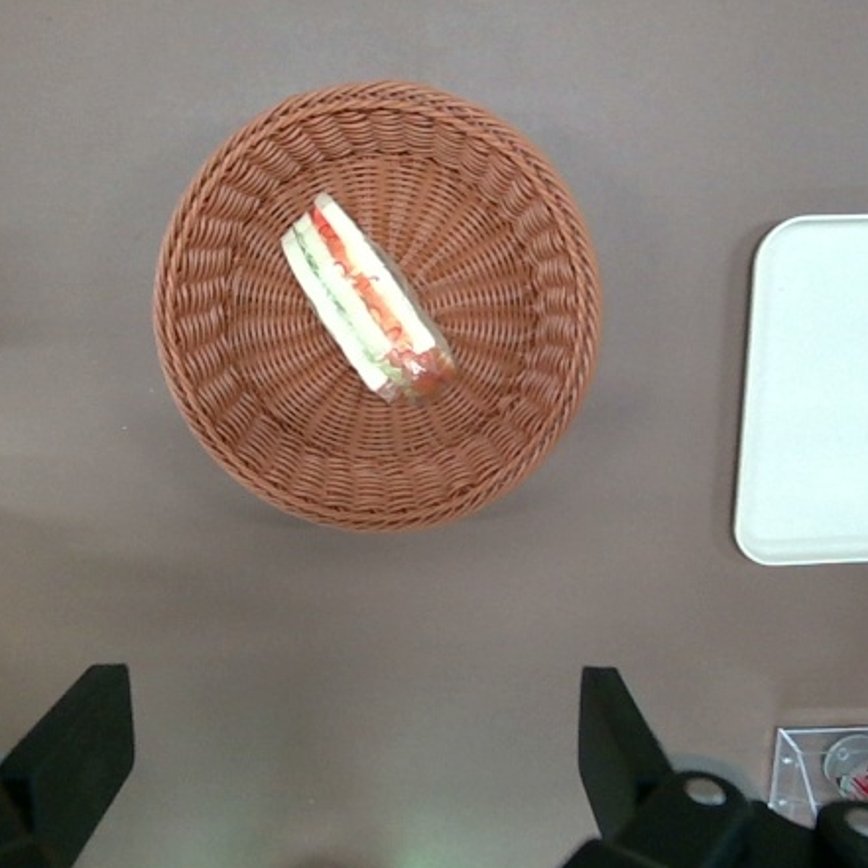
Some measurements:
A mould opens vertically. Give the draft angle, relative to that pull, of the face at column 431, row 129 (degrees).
23°

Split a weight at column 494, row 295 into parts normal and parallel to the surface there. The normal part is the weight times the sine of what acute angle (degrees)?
87°

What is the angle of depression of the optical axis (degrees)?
76°

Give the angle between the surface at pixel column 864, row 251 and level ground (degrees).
0°

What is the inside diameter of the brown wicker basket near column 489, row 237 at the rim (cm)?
27cm

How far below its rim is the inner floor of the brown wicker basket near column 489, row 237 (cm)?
4cm

